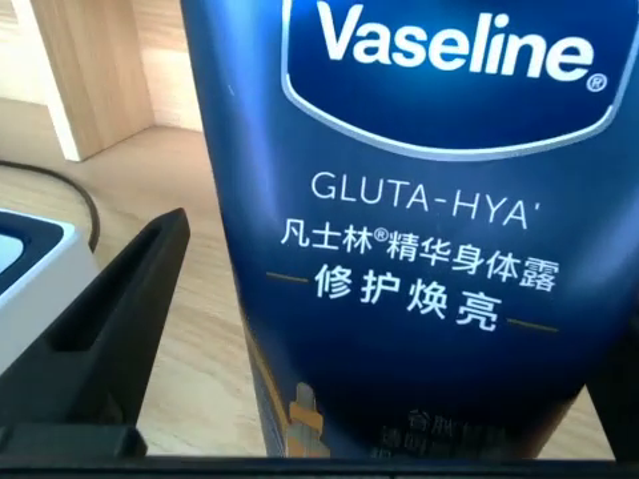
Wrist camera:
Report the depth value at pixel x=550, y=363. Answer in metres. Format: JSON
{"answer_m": 0.069}

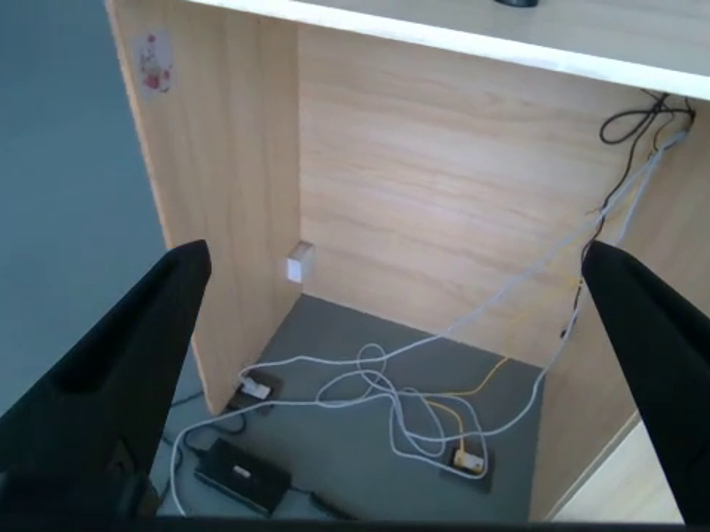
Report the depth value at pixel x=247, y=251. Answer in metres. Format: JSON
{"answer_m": 1.006}

